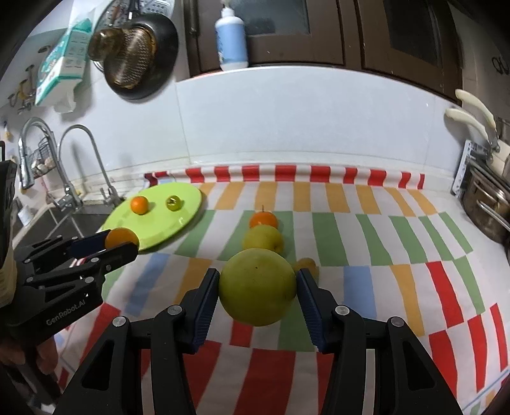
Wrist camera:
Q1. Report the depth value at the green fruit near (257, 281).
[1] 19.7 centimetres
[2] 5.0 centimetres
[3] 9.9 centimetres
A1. 3

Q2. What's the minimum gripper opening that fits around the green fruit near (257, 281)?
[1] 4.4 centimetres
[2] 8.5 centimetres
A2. 1

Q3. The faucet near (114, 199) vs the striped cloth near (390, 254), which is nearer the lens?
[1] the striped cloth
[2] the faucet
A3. 1

